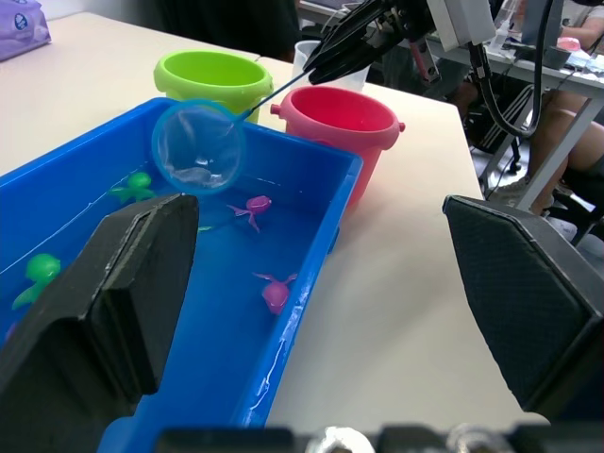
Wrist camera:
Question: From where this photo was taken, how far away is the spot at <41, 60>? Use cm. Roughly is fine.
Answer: It's about 53 cm away.

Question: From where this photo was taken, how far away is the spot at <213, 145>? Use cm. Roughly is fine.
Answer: It's about 29 cm away.

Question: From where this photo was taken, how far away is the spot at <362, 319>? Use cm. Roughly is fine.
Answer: It's about 26 cm away.

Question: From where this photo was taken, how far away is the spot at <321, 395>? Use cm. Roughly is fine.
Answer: It's about 21 cm away.

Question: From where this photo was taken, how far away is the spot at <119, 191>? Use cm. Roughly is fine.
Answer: It's about 29 cm away.

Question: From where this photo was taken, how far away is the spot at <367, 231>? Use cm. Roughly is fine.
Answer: It's about 34 cm away.

